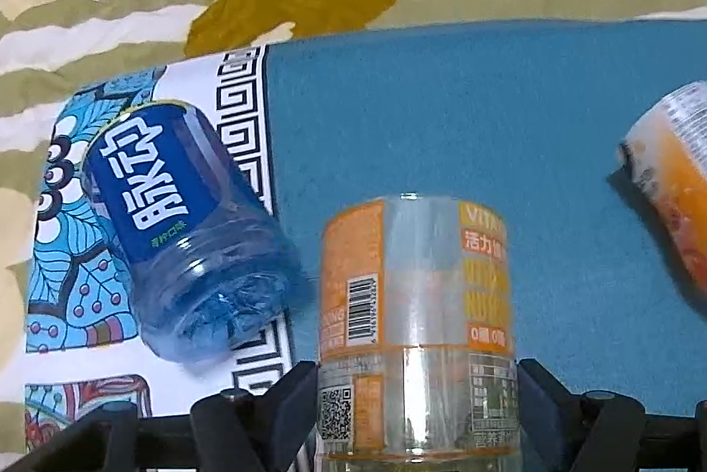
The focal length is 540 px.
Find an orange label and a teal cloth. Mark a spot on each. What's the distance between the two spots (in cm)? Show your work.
Orange label: at (351, 243), depth ≈ 13.9 cm
Teal cloth: at (510, 117), depth ≈ 25.6 cm
Difference in the image plane ≈ 9.0 cm
Depth difference = 25.6 − 13.9 = 11.7 cm
Straight-line distance = √(difference in the image plane² + depth difference²) = √(9.0² + 11.7²) = 14.8 cm
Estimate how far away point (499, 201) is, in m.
0.24
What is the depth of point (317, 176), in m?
0.24
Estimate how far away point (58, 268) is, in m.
0.21
